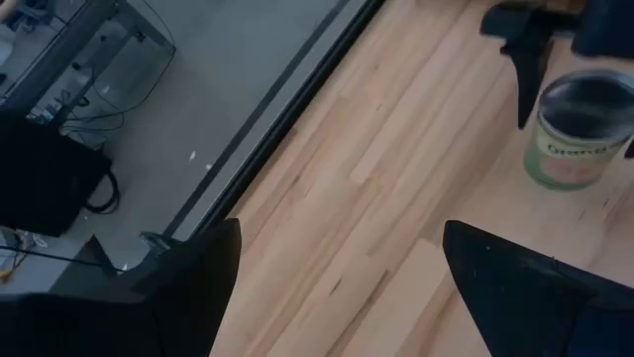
Sideways adjustment for the can, in centimeters? Leave out the unit. Count left as positive.
-19.1

Forward gap along the approach axis between gripper tips and the can, in centimeters? Leave out the unit.
14.5

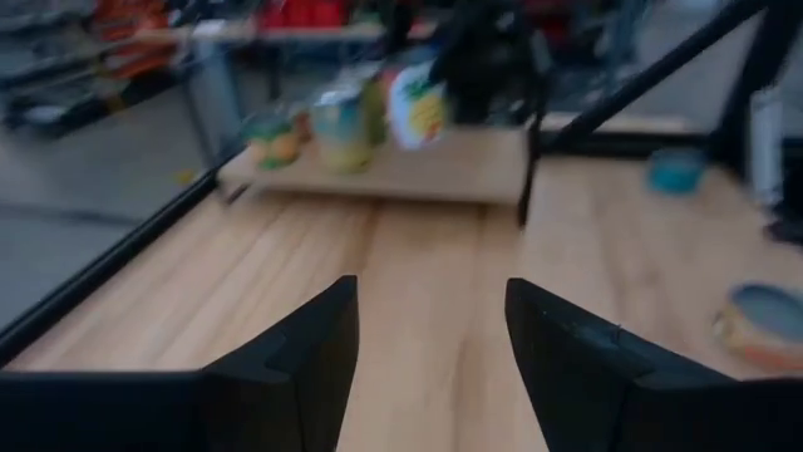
Sideways adjustment for the pineapple-labelled can @ (335,112), in centimeters? Leave out the unit. Use signs: + is left.
9.0

Forward gap along the approach axis between gripper tips and the pineapple-labelled can @ (335,112), in centimeters? Leave out the unit.
38.7

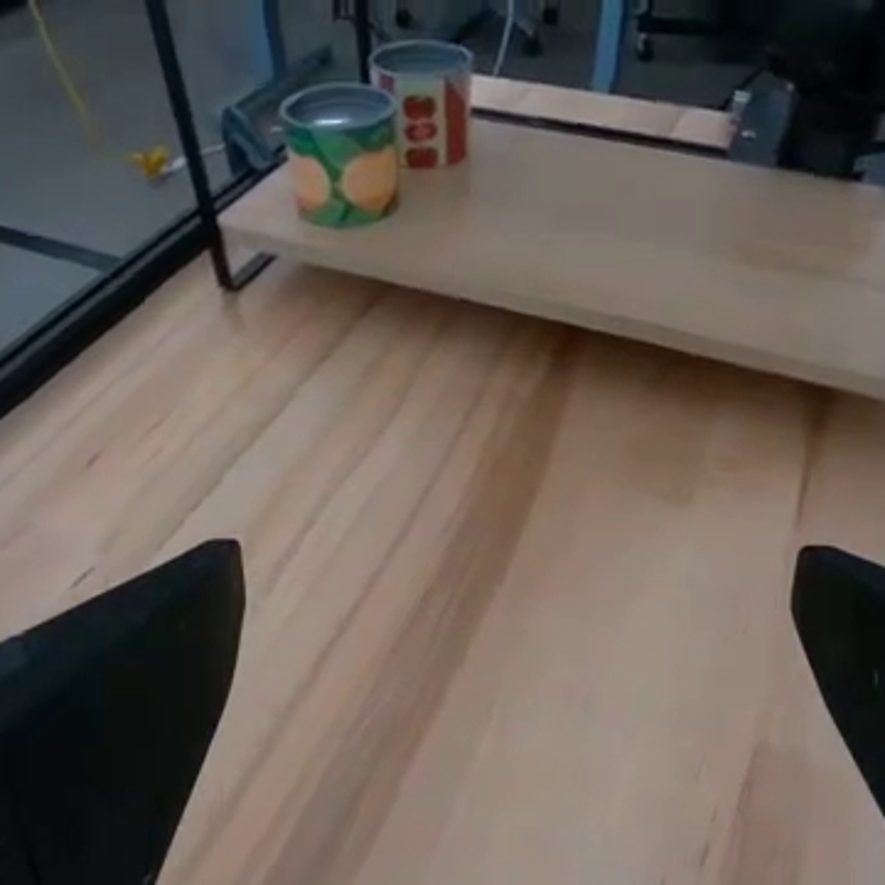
Sideways adjustment for the shelf board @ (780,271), in centimeters? Leave out the unit. Count left as positive.
-15.7

Forward gap along the approach axis between gripper tips and the shelf board, in centimeters? Leave out the unit.
33.6

